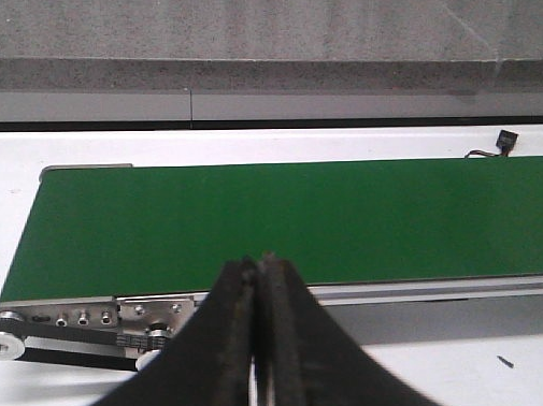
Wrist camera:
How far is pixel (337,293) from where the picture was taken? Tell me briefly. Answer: Measured from the camera, pixel (337,293) is 38.2 centimetres away.
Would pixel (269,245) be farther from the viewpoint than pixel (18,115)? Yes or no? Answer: No.
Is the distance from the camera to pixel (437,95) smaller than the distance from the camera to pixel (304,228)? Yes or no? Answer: No.
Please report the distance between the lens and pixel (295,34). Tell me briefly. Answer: From the lens, pixel (295,34) is about 66.8 centimetres away.
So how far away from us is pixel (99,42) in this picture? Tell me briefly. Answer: Along the camera's viewing axis, pixel (99,42) is 61.1 centimetres out.
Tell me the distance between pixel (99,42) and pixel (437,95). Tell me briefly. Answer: From pixel (99,42) to pixel (437,95) it is 42.4 centimetres.
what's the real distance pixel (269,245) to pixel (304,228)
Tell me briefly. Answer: Pixel (269,245) and pixel (304,228) sit about 3.5 centimetres from each other.
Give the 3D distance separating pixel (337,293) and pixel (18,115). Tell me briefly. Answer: Pixel (337,293) and pixel (18,115) are 45.5 centimetres apart.
